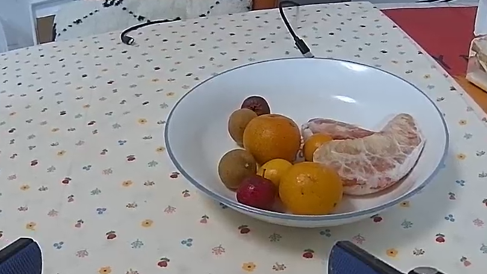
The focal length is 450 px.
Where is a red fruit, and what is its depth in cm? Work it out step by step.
Location: (258, 193)
Opposite edges: (241, 184), (274, 201)
Span in the image = √((274 − 241)² + (201 − 184)²) = 37 px
Actual span ≈ 2.3 cm
Distance = focal length × actual span / span in the image = 450 × 2.3 / 37 = 28.0 cm
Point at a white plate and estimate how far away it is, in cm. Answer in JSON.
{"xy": [305, 90], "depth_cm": 39.0}
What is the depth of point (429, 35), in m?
0.518
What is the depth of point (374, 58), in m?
0.474
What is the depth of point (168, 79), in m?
0.490
